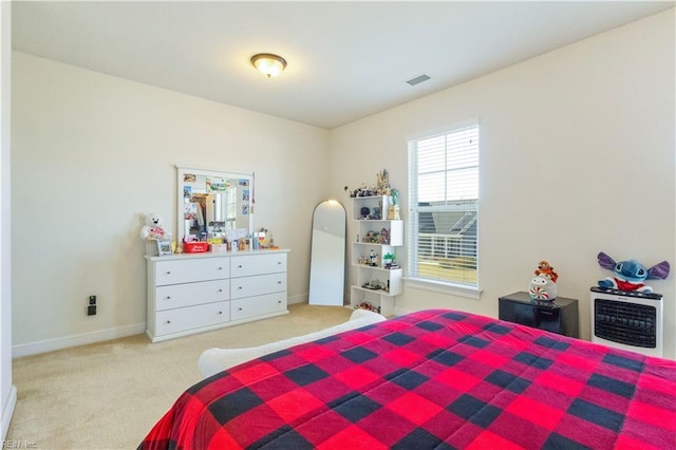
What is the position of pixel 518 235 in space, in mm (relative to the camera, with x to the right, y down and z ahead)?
(1731, 96, 3111)

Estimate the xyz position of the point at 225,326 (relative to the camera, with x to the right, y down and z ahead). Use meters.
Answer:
(-1.29, 1.17, 3.71)

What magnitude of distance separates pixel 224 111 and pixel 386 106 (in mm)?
2089

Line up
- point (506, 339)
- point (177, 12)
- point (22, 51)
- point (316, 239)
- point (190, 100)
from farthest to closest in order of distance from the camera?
point (316, 239), point (190, 100), point (22, 51), point (177, 12), point (506, 339)

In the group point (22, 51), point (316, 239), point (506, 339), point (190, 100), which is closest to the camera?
point (506, 339)

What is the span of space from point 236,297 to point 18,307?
75.7 inches

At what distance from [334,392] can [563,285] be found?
262cm

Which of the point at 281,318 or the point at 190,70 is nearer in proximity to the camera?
the point at 190,70

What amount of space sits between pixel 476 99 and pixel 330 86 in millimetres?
1574

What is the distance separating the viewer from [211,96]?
392cm

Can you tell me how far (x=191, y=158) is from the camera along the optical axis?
390 centimetres

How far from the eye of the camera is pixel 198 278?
11.6ft

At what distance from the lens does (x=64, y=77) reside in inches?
124

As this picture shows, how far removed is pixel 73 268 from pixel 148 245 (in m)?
0.67

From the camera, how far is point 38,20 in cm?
247

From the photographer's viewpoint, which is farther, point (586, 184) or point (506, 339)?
point (586, 184)

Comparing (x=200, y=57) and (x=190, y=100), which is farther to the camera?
(x=190, y=100)

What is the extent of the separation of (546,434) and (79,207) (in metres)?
3.99

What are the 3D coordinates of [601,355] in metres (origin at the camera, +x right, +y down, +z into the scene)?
(1.18, 0.58, 1.45)

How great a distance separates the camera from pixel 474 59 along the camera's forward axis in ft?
9.84

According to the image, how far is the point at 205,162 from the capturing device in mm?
3998

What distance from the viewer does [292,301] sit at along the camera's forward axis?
189 inches

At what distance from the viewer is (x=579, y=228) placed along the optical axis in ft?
8.94
